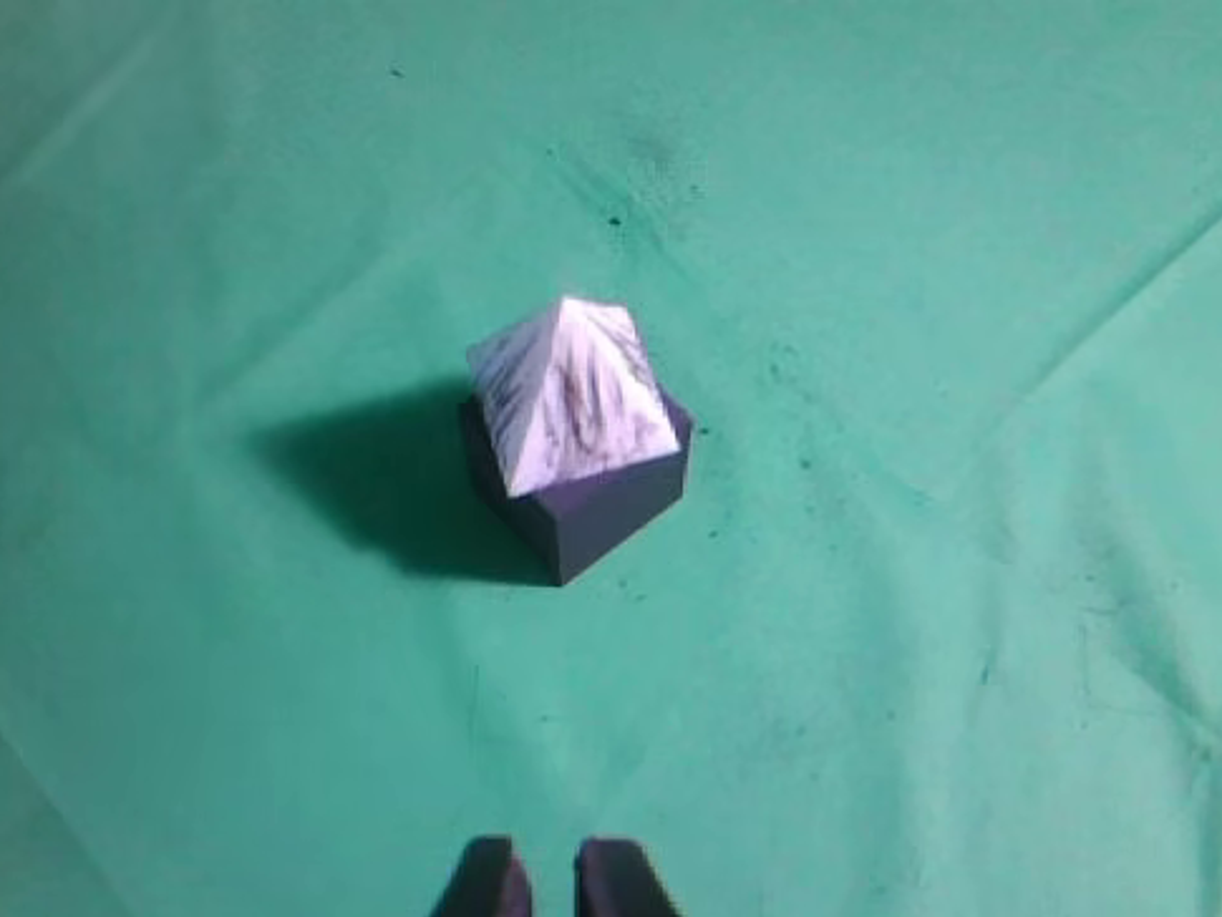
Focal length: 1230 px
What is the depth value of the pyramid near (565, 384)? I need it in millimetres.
About 411 mm.
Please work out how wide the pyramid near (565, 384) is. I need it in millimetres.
Probably around 59 mm.
